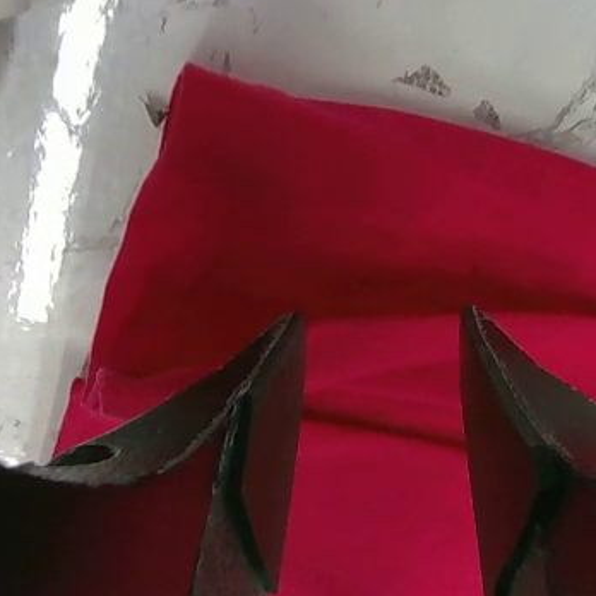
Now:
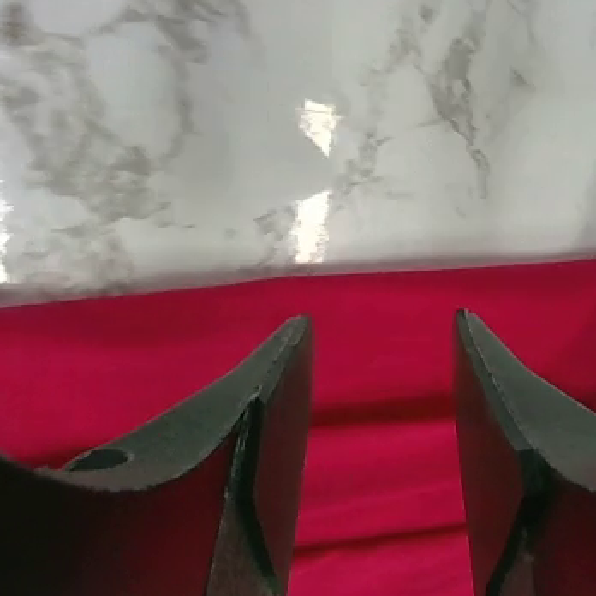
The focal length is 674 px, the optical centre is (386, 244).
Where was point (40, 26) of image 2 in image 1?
out of view
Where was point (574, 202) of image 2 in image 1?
out of view
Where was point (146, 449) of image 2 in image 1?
on the gripper
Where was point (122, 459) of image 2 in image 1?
on the gripper
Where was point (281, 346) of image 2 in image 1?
on the gripper
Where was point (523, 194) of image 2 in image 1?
out of view
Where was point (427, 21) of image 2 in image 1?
out of view
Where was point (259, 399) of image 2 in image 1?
on the gripper
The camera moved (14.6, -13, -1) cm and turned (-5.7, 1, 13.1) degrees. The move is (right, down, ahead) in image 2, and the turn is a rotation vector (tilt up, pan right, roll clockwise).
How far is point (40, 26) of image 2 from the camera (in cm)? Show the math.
In image 1: out of view, so can't triangulate
Estimated depth ≈ 15.0 cm
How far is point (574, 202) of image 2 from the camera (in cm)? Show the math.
In image 1: out of view, so can't triangulate
Estimated depth ≈ 22.0 cm
